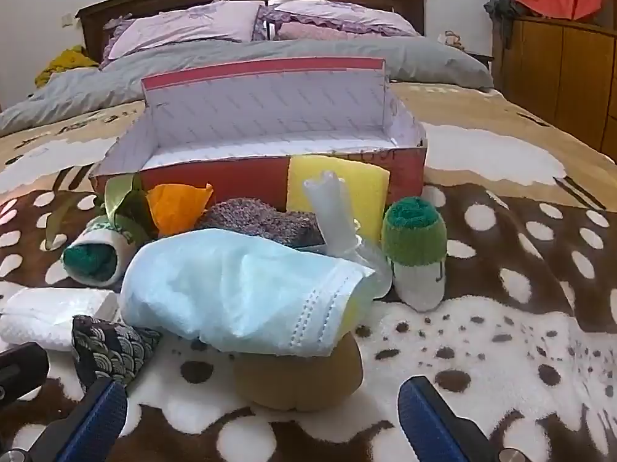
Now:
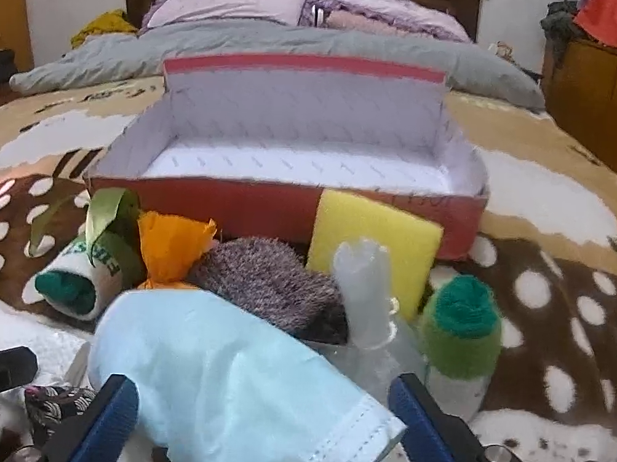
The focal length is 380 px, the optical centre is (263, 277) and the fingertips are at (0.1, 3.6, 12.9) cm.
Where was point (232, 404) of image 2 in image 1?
[247, 285]
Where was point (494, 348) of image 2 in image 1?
[441, 236]
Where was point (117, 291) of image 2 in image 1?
[136, 250]
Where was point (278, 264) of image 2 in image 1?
[263, 213]
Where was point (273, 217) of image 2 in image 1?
[254, 185]
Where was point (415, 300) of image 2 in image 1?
[375, 226]
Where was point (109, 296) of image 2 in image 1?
[129, 255]
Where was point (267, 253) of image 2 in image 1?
[253, 207]
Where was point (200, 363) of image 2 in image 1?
[219, 261]
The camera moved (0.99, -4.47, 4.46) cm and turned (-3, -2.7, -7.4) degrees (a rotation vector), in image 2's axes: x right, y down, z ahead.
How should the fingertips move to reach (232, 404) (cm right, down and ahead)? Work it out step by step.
Same point in image 1: (247, 285)
Lens distortion: small
With the camera's turn undone = (247, 285) rotated by (3, 2.7, 7.4) degrees = (265, 264)
Shift in y = 264 − 404 = -140 px
Pixels from centre = 264 − 277 = -13 px
Depth = (focal length × move down − pixels from centre × move ahead) ÷ shift = (380 × (-4.47) − (-13) × 4.46) ÷ (-140) = (-1698.6 − (-57.98)) ÷ (-140) = -1640.62 ÷ (-140) = 11.7 cm
Right of the camera ≈ -1.0 cm
Down from the camera ≈ 4.1 cm
From the fingertips = (right, down, depth) − fingertips = (-1.0, 4.1, 11.7) − (0.1, 3.6, 12.9) = (-1.1, 0.5, -1.2) cm
Between the fingers? yes
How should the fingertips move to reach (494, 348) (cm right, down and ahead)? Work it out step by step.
Same point in image 1: (441, 236)
Lens distortion: too large to triangulate
Depth by eye ≈ 12.8 cm
Right of the camera ≈ 9.1 cm
Down from the camera ≈ 2.8 cm
From the fingertips = (right, down, depth) − fingertips = (9.1, 2.8, 12.8) − (0.1, 3.6, 12.9) = (9.0, -0.8, -0.1) cm
Between the fingers? no
